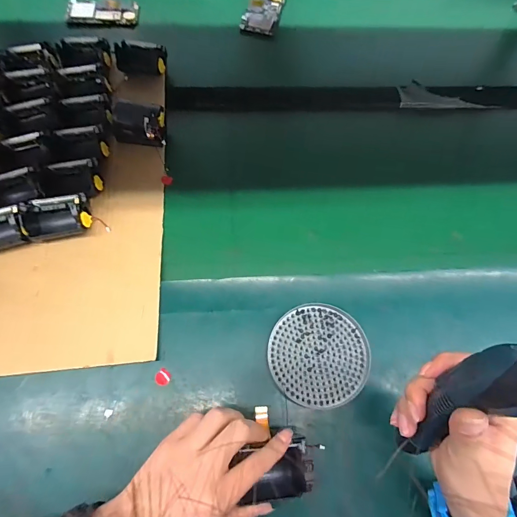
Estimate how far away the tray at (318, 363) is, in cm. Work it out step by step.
Endpoints: (319, 303), (319, 410)
Actual size ≈ 12.5 cm
Apparent size = 410 - 303 = 107 px
Focal length ≈ 330 px
Depth = focal length · actual size / apparent size = 330 · 12.5 / 107 = 38.6 cm
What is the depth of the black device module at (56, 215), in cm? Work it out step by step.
Endpoints: (20, 223), (91, 213)
Actual size ≈ 9.1 cm
Apparent size = √((91 - 20)² + (223 - 213)²) = 72 px
Depth = focal length · actual size / apparent size = 330 · 9.1 / 72 = 41.7 cm
